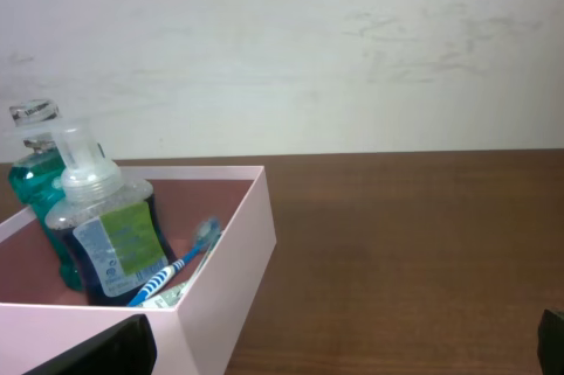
Query: How much further along its pointing direction must the tool tip go to reach the level of the teal bottle seen at <36, 172>? Tell me briefly.
Result: Around 214 millimeters forward.
Query: How far away from the fingertips is the blue toothbrush seen at <207, 231>? Tell me briefly.
Result: Something like 328 millimeters.
Query: can u tell if the teal bottle seen at <36, 172> is left or right of gripper
Tell me briefly.
Result: Should be left.
